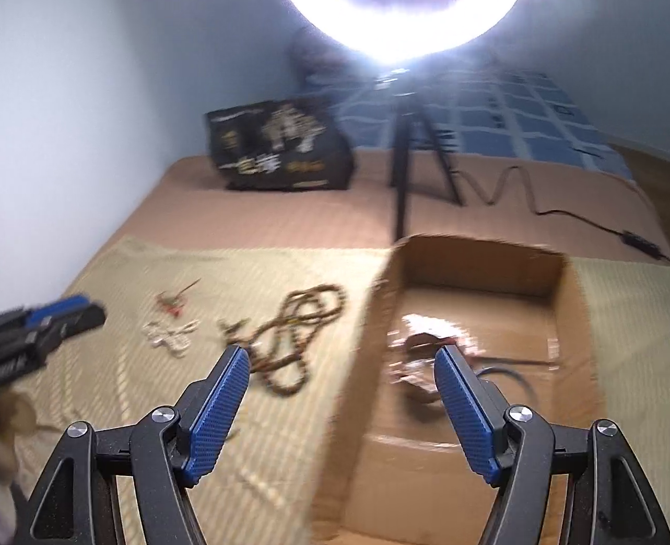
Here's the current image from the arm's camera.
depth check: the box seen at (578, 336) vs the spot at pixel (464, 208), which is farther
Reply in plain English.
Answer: I think the spot at pixel (464, 208).
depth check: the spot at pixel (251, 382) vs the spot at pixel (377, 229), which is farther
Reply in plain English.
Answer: I think the spot at pixel (377, 229).
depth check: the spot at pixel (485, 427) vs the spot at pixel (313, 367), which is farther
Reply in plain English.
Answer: I think the spot at pixel (313, 367).
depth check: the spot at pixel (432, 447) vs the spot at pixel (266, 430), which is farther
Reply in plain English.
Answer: I think the spot at pixel (266, 430).
